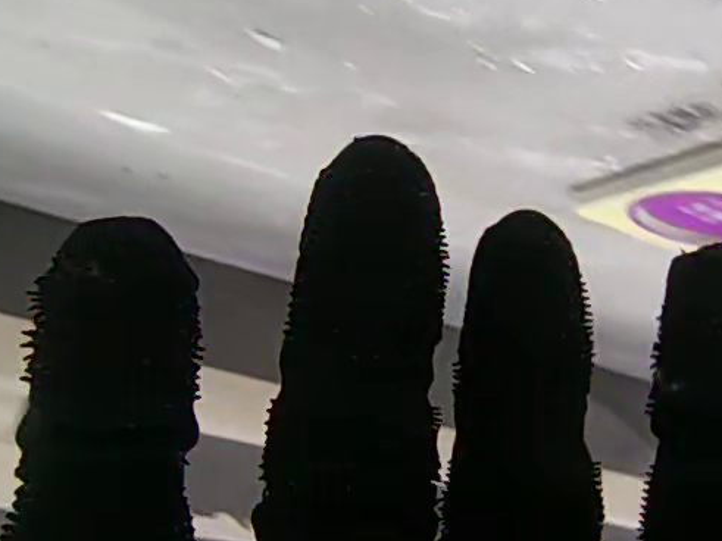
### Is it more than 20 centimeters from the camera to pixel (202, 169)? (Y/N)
Y

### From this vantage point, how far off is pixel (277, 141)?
It's 25.9 centimeters away.

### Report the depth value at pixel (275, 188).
31.3 centimeters from the camera.

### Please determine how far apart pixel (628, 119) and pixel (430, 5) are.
Close to 5.6 centimeters.

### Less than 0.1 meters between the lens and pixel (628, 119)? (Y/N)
N

